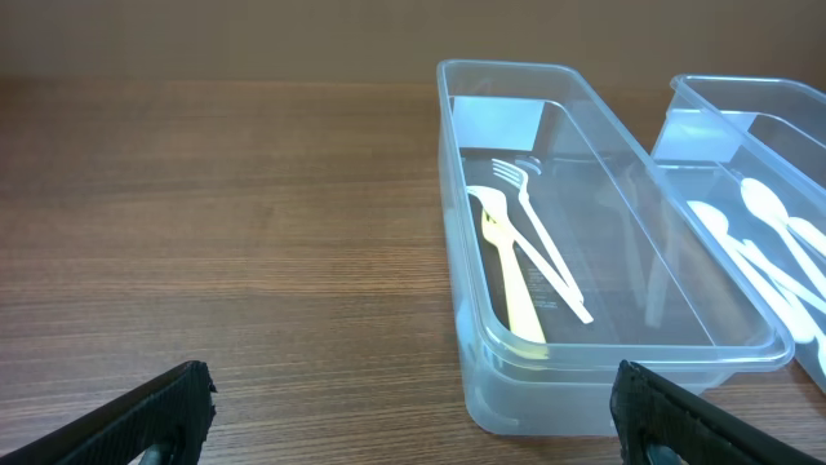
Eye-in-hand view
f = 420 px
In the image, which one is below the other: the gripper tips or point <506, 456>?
Point <506, 456>
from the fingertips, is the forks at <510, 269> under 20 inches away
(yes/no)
Yes
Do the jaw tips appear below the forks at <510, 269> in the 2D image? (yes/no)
Yes
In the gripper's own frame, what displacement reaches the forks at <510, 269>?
2.9 inches to the right, 3.7 inches down, 8.1 inches forward
